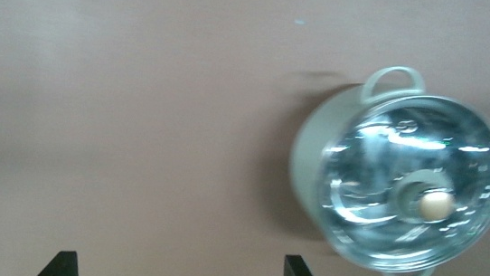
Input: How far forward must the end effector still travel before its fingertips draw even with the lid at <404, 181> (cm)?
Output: roughly 24.9 cm
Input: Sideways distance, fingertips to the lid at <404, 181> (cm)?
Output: 24.8 cm to the right
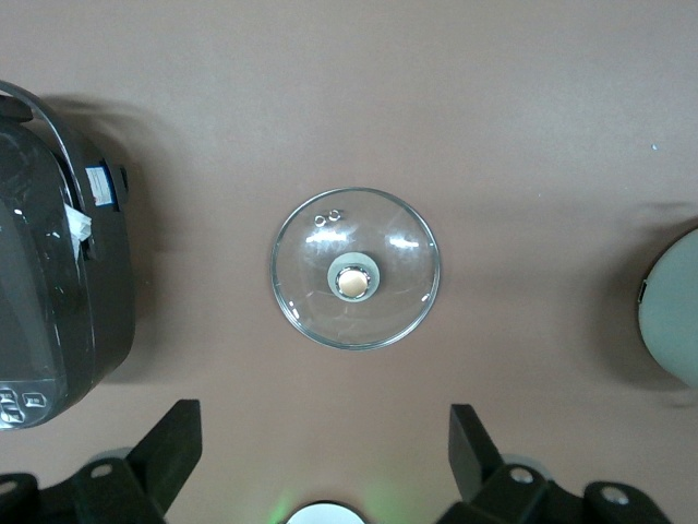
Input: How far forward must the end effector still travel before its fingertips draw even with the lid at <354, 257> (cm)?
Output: roughly 41.2 cm
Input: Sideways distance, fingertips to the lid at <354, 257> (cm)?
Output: 1.3 cm to the right
